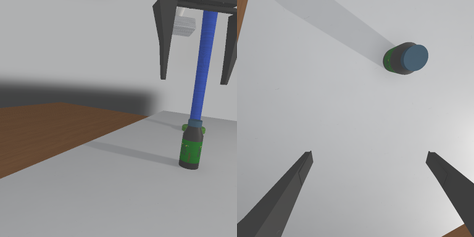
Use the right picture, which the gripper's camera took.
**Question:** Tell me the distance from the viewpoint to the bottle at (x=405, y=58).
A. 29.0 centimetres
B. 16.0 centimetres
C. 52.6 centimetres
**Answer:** B

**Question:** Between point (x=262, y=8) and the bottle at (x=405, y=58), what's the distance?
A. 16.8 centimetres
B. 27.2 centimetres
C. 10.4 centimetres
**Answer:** B

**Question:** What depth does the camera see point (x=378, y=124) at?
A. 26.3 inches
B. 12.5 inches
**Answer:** B

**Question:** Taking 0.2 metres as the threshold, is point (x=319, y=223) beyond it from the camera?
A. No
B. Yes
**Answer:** B

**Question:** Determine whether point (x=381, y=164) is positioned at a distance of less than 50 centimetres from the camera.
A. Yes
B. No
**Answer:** A

